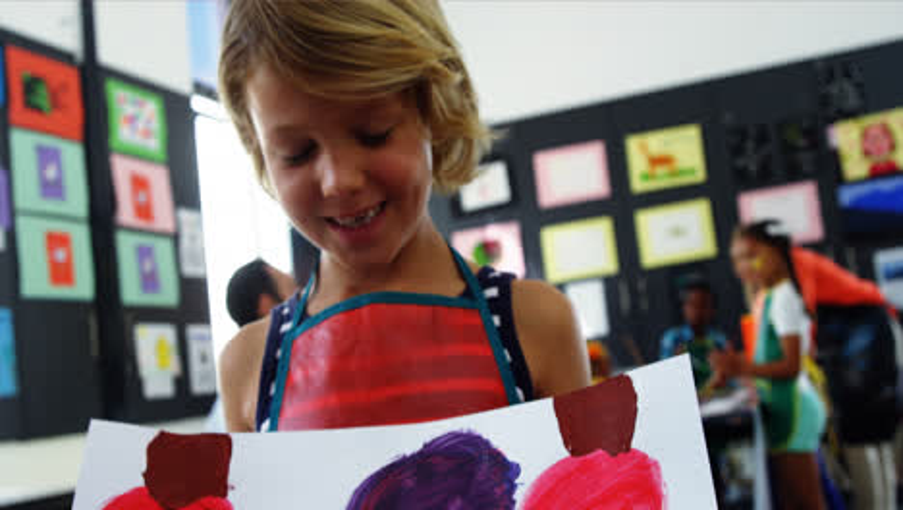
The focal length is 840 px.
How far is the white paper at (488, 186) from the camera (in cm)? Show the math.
Edge pixels: (458, 194), (510, 181)
Real size ≈ 27.4 cm
Apparent size = sqrt((510 - 458)^2 + (194 - 181)^2) = 54 px
Depth = focal length * real size / apparent size = 840 * 27.4 / 54 = 426.2 cm
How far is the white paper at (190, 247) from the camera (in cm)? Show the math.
Edge pixels: (187, 208), (193, 278)
Real size ≈ 23.9 cm
Apparent size = sqrt((193 - 187)^2 + (278 - 208)^2) = 70 px
Depth = focal length * real size / apparent size = 840 * 23.9 / 70 = 286.8 cm
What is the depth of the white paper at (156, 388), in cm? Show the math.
Edge pixels: (141, 386), (175, 386)
Real size ≈ 10.7 cm
Apparent size = 175 - 141 = 34 px
Depth = focal length * real size / apparent size = 840 * 10.7 / 34 = 264.4 cm
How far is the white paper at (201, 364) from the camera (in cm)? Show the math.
Edge pixels: (197, 324), (204, 395)
Real size ≈ 24.0 cm
Apparent size = sqrt((204 - 197)^2 + (395 - 324)^2) = 71 px
Depth = focal length * real size / apparent size = 840 * 24.0 / 71 = 283.9 cm
